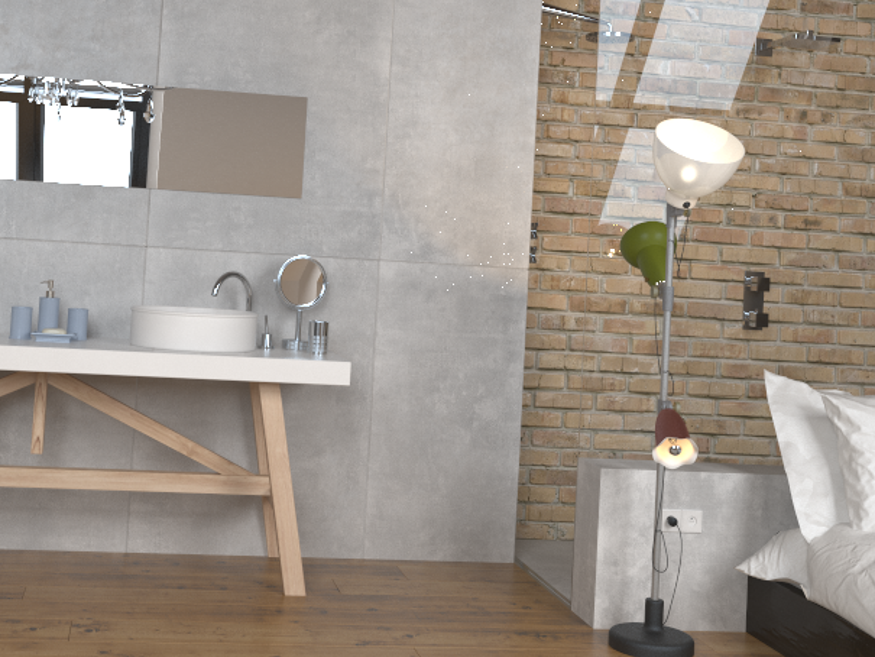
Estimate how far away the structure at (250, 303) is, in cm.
458.9
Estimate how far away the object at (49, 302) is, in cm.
446.2
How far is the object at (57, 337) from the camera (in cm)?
432.5
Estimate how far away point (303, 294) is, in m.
4.578
